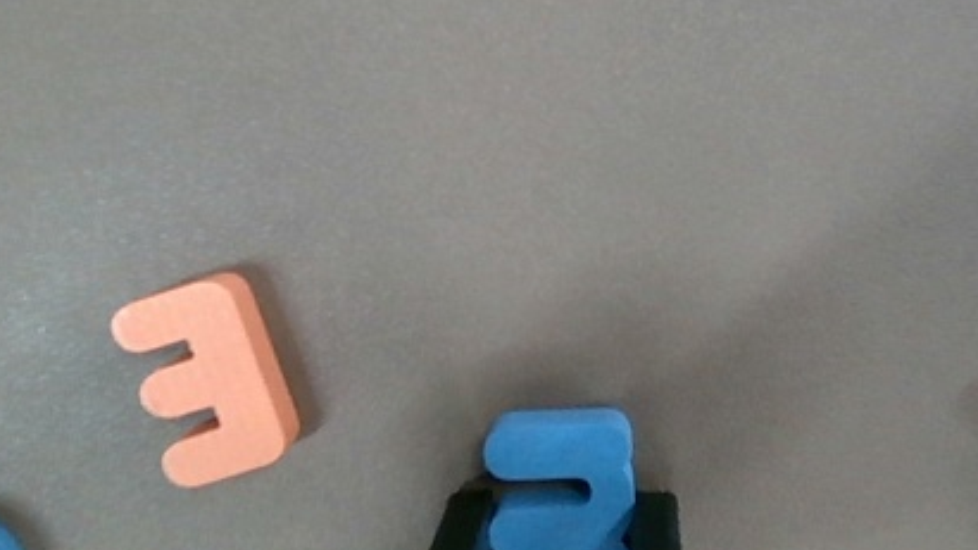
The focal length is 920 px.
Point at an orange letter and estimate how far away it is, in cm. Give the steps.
Position in the image: (227, 377)
Endpoints: (174, 289), (241, 473)
Size in the image = √((241 - 174)² + (473 - 289)²) = 196 px
Physical size ≈ 3.1 cm
Distance = focal length · physical size / size in the image = 920 · 3.1 / 196 = 14.6 cm
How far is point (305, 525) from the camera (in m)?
0.157
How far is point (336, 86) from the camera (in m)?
0.148
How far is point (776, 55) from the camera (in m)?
0.150
